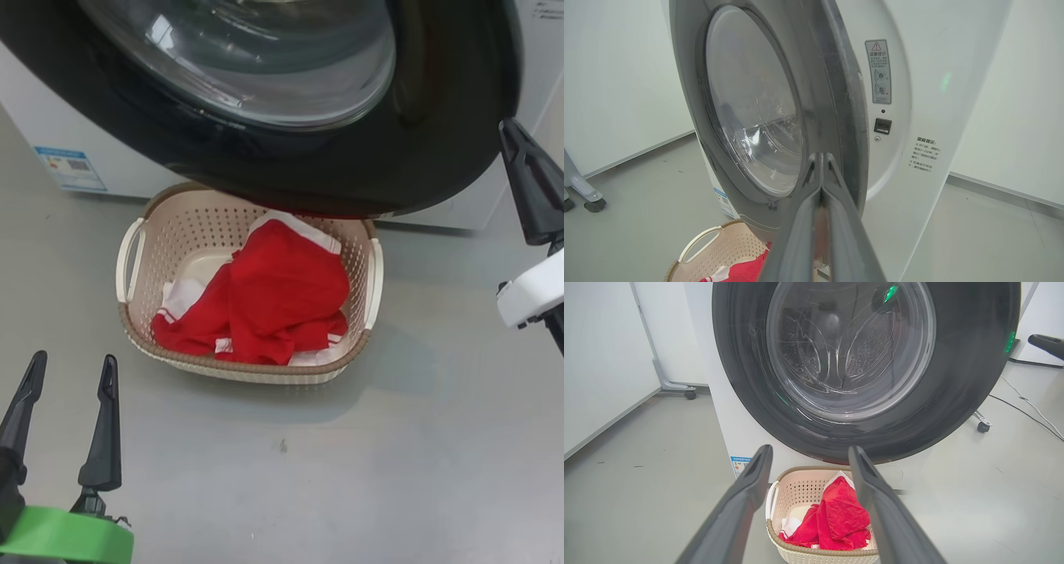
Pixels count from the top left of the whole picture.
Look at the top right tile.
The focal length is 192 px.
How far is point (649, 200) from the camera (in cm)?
75.4
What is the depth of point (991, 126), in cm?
66.7
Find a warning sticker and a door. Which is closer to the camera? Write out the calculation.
Warning sticker: pixel (878, 70), depth ≈ 24.3 cm
Door: pixel (837, 117), depth ≈ 12.8 cm
Compare the depths: 12.8 < 24.3
Closer to the camera: door
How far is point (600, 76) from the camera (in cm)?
71.2
